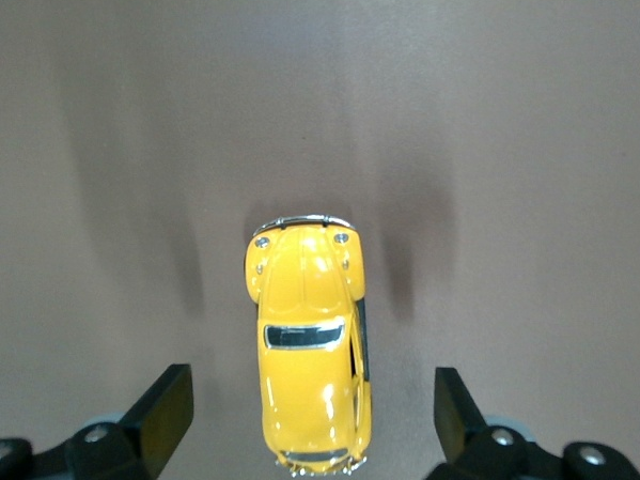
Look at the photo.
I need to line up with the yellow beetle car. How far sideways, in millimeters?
4 mm to the left, roughly.

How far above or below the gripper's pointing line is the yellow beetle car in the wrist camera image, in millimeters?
Shift 41 mm up to line up.

